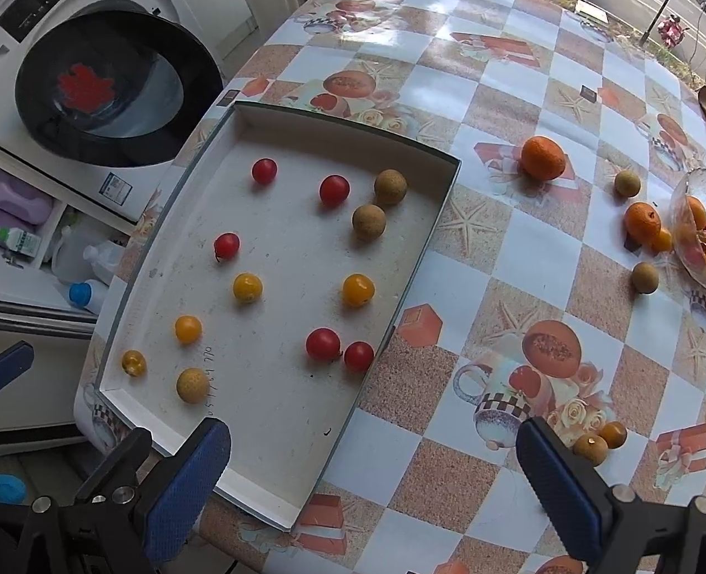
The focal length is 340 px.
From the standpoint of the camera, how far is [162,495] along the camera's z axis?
0.205ft

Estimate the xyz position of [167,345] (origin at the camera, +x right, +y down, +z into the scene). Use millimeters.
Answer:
(-159, 46, 258)

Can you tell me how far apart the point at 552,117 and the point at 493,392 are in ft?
0.868

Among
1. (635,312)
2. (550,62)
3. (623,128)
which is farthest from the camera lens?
(550,62)

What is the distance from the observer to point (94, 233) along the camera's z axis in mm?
804

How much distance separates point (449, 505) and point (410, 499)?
0.030 meters

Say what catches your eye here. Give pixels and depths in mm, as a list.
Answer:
- shallow white tray (170, 217): 260 mm

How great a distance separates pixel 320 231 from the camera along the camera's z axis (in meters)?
0.260

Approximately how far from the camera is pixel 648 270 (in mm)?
199

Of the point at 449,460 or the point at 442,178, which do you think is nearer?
the point at 449,460

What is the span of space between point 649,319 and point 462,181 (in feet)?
0.668

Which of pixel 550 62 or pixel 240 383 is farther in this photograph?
pixel 550 62

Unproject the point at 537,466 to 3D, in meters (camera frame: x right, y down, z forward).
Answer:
(0.056, 0.053, 0.081)

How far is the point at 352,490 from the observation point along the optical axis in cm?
21.9

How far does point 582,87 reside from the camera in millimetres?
267

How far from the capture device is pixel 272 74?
1.037 feet

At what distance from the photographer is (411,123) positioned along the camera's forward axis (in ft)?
0.908

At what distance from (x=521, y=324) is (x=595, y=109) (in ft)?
0.853
